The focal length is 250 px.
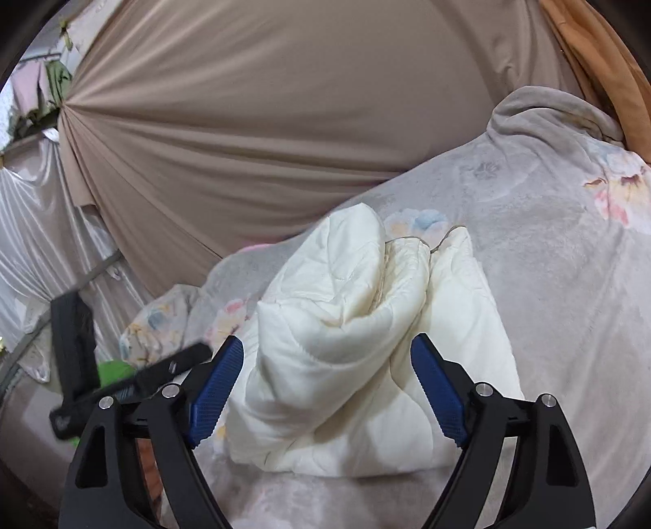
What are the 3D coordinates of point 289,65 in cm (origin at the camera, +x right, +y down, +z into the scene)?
(-9.4, -47.5, 42.6)

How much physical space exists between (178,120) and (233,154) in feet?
0.672

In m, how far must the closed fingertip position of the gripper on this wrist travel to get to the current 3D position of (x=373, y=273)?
0.090

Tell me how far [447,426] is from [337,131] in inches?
24.36

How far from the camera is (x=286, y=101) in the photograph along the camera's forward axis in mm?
484

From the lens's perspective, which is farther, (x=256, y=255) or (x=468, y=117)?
(x=256, y=255)

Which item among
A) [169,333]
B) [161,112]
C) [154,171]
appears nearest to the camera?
[161,112]

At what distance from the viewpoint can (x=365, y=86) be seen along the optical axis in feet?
1.509

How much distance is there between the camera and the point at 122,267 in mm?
778

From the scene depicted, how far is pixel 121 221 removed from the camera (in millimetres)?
714

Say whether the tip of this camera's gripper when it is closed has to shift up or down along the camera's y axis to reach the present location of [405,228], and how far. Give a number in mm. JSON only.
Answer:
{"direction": "up", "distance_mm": 116}

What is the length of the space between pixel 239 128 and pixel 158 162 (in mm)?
302

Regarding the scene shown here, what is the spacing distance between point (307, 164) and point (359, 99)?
22.0cm

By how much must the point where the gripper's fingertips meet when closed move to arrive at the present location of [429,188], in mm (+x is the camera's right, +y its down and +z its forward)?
(210, -212, 350)

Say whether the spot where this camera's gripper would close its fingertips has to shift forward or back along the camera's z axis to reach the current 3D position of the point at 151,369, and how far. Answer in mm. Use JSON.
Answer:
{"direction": "forward", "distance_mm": 25}

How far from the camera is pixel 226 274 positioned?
767mm

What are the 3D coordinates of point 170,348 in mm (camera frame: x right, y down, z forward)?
(-542, 260, 691)

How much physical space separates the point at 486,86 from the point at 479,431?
0.716 metres

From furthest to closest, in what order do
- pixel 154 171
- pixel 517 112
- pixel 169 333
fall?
pixel 169 333 > pixel 154 171 > pixel 517 112

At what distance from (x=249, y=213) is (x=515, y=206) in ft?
2.244

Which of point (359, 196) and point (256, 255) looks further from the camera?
point (256, 255)

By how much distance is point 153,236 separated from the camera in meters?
0.774

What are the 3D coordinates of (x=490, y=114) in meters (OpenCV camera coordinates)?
(0.417, -0.407, 0.454)

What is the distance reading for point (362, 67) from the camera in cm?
42.8

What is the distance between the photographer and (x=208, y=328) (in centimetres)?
64.5

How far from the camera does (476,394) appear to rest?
68mm
